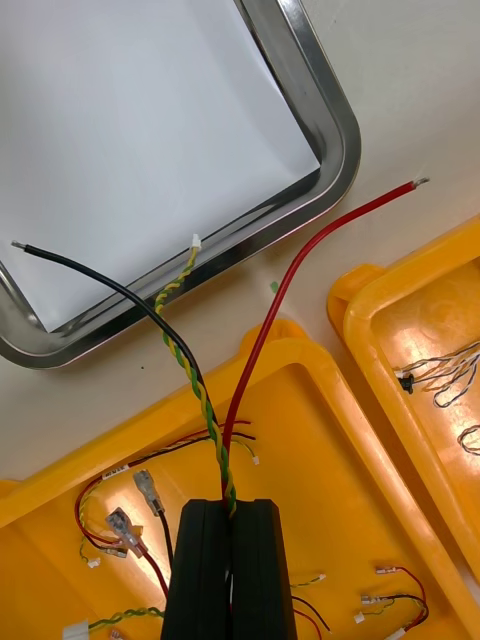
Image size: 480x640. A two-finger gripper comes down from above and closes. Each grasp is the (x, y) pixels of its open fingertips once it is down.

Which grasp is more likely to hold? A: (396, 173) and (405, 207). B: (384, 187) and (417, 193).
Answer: A

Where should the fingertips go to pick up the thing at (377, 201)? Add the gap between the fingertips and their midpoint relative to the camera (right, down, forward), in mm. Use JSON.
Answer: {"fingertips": [[334, 188], [343, 248]], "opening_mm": 36, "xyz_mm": [64, -60, 234]}

